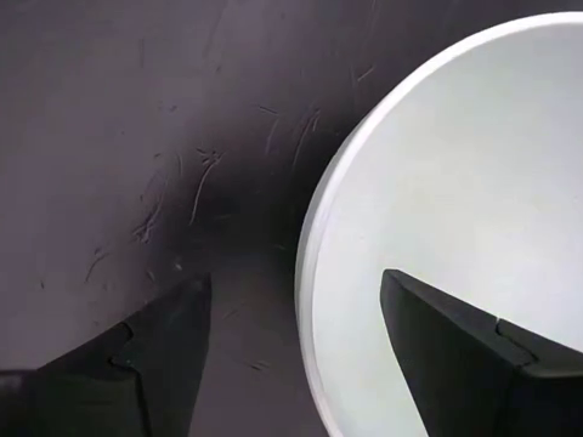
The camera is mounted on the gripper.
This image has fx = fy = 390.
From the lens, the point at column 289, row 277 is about 0.182 meters away.
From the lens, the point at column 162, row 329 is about 0.068 meters away.
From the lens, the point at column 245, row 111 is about 0.170 meters away.
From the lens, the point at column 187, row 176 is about 0.167 meters away.
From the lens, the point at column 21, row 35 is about 0.147 meters away.
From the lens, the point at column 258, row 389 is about 0.184 meters away.
